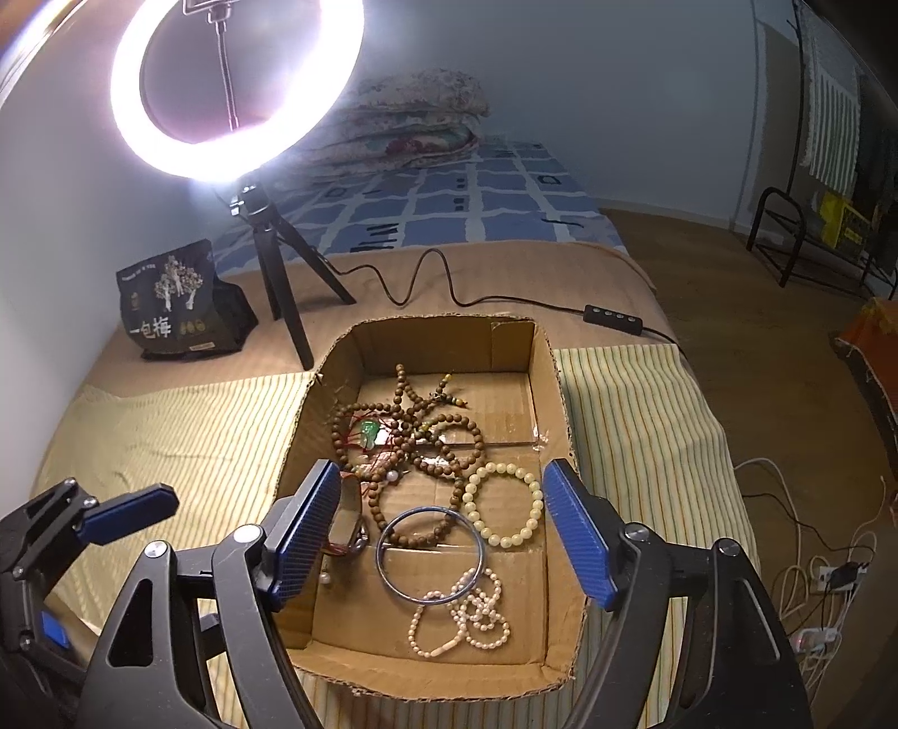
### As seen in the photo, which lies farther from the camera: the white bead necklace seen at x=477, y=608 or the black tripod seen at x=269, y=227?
black tripod

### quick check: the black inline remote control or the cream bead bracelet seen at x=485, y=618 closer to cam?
cream bead bracelet

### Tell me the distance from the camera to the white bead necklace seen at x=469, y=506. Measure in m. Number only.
0.226

